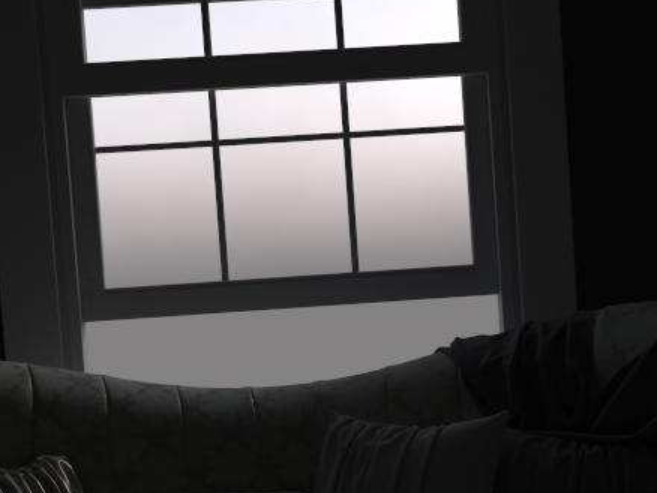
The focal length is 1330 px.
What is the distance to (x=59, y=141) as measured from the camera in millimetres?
4318

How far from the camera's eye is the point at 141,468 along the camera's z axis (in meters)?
3.67

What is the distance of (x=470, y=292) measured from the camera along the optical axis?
14.3ft

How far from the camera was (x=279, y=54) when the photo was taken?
4346mm

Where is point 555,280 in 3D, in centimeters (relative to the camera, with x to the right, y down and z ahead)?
(74, 11, 429)

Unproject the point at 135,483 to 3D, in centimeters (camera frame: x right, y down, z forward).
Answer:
(-53, 66, 366)

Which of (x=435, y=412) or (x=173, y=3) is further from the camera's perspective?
(x=173, y=3)

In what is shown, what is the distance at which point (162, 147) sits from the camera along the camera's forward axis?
4.40 metres

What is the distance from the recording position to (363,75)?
4.34 m

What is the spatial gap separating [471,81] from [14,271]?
1595mm

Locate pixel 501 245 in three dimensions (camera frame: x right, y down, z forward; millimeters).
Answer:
(564, -4, 4326)

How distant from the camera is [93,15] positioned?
14.3 ft

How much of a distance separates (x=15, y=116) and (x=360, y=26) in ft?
3.72

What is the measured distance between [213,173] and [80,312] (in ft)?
2.05

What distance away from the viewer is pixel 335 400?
3800 mm

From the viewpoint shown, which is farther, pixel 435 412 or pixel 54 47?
pixel 54 47

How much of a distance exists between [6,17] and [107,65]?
338 mm

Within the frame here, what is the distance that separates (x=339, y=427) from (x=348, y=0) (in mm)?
1504

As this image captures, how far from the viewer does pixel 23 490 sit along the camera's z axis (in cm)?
343

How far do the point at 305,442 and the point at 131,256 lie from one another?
1.02 m

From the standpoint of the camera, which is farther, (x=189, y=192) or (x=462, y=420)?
(x=189, y=192)
